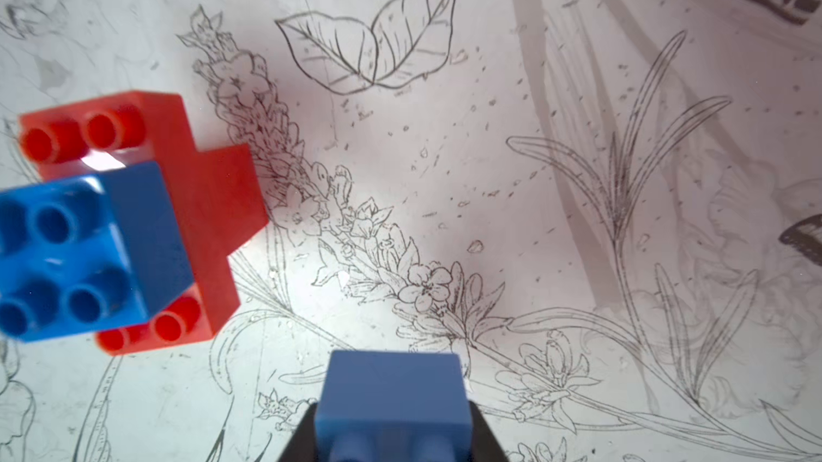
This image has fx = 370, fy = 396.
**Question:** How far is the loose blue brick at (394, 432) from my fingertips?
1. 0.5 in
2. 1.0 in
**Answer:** 2.

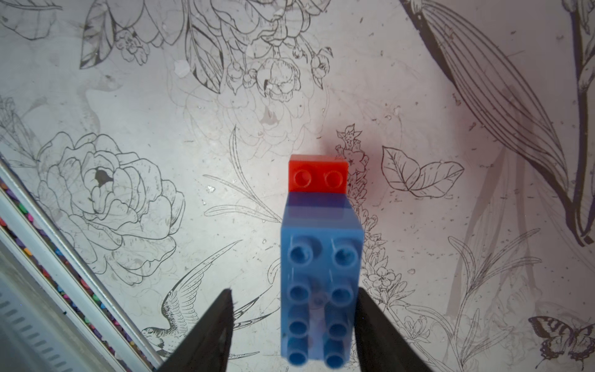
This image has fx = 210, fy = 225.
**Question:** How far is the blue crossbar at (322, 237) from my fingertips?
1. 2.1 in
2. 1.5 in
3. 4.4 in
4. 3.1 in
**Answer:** 2.

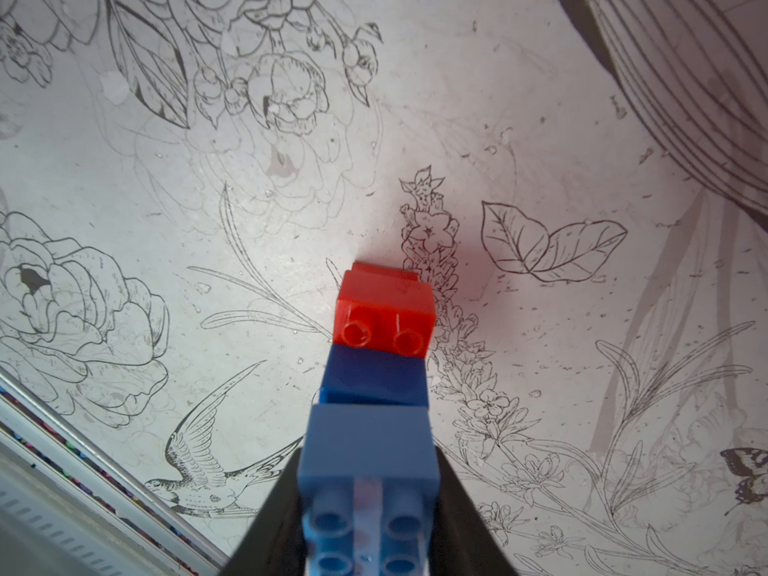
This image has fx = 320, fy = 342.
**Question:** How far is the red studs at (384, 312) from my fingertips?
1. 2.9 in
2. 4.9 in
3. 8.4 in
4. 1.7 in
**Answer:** 4.

